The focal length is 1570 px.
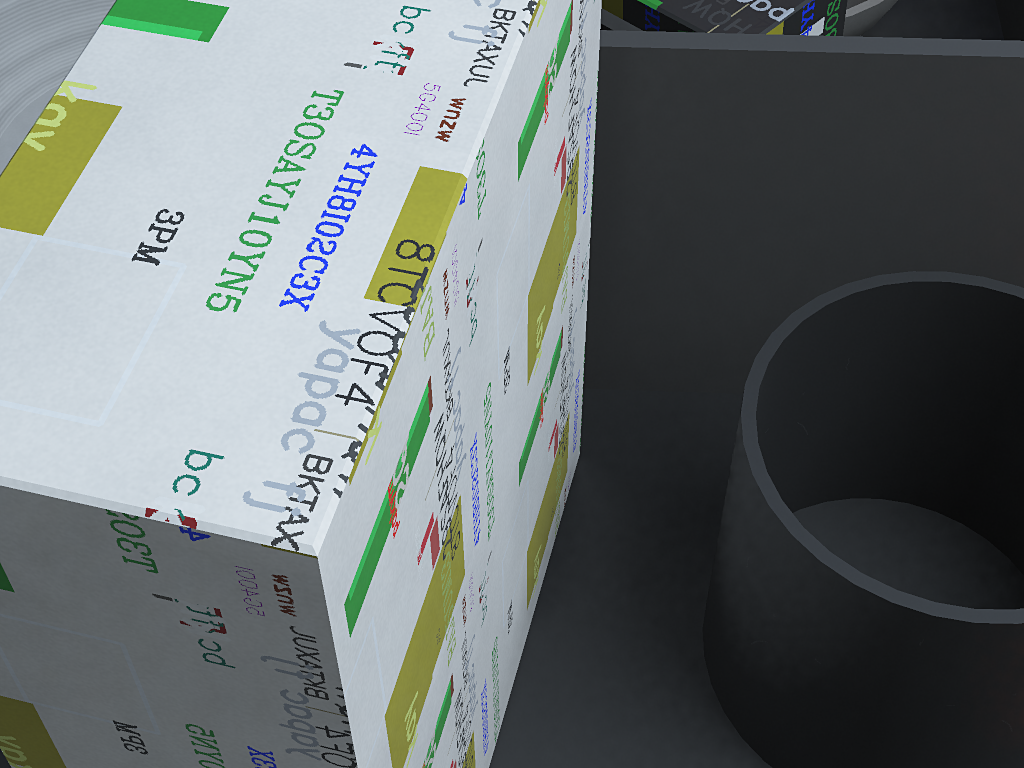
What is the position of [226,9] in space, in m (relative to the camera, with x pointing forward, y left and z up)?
(0.241, 0.044, 0.057)

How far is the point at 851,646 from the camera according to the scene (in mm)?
310

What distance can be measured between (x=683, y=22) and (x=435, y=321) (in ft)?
0.70

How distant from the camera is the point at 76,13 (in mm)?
519

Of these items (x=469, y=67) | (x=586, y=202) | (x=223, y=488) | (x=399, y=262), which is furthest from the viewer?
(x=586, y=202)

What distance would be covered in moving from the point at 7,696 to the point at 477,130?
11.1 cm

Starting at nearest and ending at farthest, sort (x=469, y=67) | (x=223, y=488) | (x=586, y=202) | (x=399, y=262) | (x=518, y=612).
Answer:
(x=223, y=488)
(x=399, y=262)
(x=469, y=67)
(x=586, y=202)
(x=518, y=612)

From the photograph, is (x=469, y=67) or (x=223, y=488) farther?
(x=469, y=67)

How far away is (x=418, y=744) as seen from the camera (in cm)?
26.8

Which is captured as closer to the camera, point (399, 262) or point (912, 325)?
point (399, 262)

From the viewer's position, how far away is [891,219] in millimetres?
379

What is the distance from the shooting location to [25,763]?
258 millimetres

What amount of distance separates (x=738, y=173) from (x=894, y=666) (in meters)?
0.12

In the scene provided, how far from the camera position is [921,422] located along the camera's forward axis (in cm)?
38.0

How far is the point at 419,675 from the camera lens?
0.842ft

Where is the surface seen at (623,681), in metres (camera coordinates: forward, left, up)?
(0.379, -0.027, -0.072)

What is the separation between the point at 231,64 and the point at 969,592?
0.794ft

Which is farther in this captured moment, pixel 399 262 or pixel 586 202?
pixel 586 202

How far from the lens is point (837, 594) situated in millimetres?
301

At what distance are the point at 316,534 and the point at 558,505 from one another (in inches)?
8.62

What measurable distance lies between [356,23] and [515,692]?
0.628ft

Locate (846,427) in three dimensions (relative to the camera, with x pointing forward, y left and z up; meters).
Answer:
(0.382, -0.081, -0.011)

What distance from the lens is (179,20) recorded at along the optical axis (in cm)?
23.9
